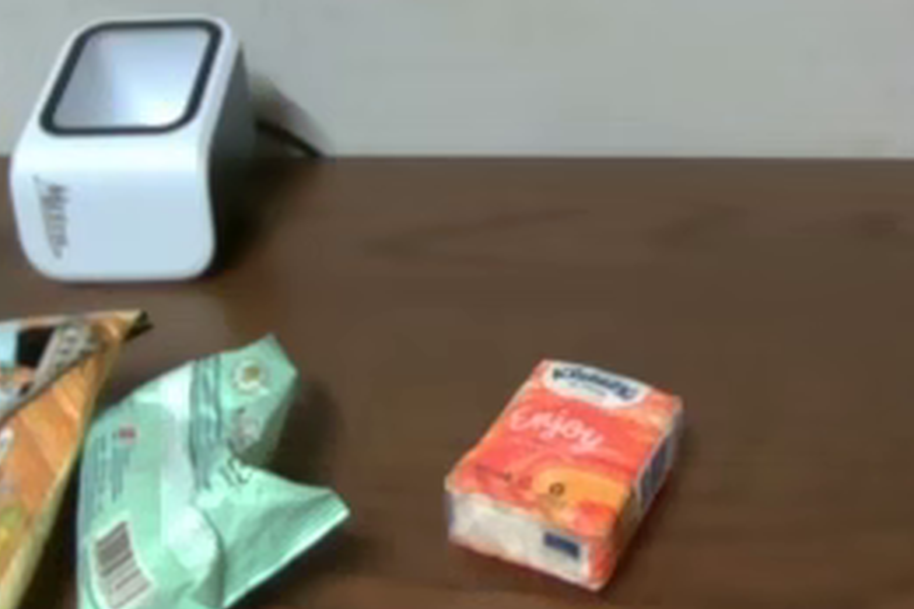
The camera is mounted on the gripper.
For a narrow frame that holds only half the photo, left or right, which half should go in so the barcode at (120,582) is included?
Left.
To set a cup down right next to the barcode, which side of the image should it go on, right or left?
Left.
